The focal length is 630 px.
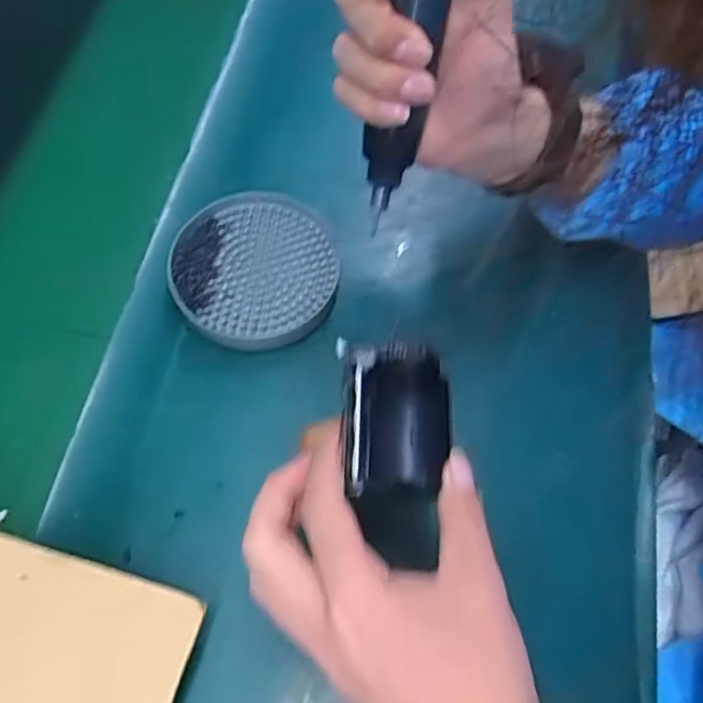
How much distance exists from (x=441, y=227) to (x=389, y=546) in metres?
0.27

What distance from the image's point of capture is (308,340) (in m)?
0.42

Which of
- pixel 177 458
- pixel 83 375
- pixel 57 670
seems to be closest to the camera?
pixel 57 670

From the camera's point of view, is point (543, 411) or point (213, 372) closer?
point (213, 372)

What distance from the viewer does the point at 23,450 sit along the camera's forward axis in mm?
402

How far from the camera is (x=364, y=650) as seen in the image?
9.51 inches

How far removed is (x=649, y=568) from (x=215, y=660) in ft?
0.87

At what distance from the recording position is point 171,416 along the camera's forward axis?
0.40 meters

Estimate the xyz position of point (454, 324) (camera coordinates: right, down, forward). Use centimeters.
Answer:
(8.1, -2.2, 50.0)

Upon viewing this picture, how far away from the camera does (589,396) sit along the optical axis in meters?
0.48

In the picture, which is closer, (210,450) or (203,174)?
(210,450)

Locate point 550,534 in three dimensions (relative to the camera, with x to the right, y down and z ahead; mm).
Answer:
(143, 132, 455)

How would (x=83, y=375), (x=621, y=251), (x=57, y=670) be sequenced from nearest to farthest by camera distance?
(x=57, y=670)
(x=83, y=375)
(x=621, y=251)

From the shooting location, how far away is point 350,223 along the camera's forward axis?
46.9 cm

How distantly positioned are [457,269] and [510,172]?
4.89 inches

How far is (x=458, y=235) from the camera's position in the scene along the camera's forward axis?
1.575ft

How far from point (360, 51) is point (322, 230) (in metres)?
0.16

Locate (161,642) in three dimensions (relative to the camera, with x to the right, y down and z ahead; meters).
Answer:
(-0.089, 0.137, 0.298)

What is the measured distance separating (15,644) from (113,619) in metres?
0.05

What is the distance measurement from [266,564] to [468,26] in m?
0.28

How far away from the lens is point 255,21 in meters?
0.52

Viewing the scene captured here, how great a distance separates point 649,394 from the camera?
18.59 inches

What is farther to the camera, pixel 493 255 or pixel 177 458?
pixel 493 255
